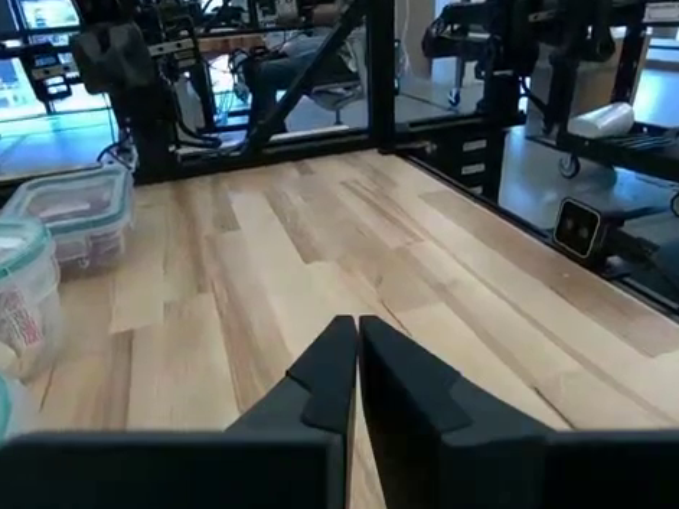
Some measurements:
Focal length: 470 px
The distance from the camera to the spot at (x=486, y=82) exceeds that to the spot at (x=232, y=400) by 0.538 m.
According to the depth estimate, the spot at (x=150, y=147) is 0.683 m from the camera.
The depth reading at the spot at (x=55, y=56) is 0.514 m.
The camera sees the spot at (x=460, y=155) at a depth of 0.836 m.
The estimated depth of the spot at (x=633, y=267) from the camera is 0.394 m.
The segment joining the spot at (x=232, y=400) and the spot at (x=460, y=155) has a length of 0.661 m.
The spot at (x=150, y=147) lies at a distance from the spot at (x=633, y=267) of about 0.622 m.
